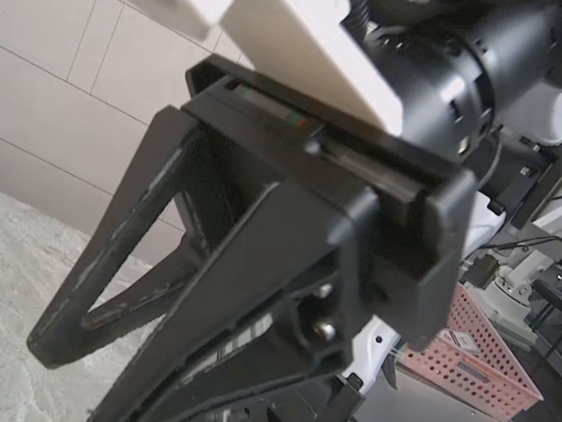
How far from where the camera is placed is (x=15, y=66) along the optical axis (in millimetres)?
567

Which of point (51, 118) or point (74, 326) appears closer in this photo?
point (74, 326)

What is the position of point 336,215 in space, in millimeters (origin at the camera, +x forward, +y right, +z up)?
(109, 12, -1)

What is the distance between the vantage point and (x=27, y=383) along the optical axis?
1.296ft

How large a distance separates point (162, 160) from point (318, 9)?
0.221 feet

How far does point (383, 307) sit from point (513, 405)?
29.99 inches

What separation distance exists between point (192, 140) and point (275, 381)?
0.072m

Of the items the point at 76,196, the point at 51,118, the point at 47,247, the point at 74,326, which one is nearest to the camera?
the point at 74,326

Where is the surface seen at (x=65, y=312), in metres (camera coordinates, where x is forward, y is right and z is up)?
(0.125, -0.063, -0.027)

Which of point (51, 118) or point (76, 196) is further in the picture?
point (76, 196)

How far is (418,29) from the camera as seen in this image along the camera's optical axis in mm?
154

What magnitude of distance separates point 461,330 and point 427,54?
2.758 ft

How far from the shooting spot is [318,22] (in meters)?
0.090

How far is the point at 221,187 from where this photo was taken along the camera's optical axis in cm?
14.7

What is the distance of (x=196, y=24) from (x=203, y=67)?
8.4 cm

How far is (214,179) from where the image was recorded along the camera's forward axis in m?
0.145

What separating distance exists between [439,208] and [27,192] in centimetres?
67.9

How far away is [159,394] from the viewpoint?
11.4 cm

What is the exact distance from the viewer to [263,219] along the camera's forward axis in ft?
0.373

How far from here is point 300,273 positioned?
0.382ft

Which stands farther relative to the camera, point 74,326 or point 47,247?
point 47,247

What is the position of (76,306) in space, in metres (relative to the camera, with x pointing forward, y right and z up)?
(0.127, -0.061, -0.026)

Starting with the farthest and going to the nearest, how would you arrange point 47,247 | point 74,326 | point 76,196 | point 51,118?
point 76,196, point 51,118, point 47,247, point 74,326
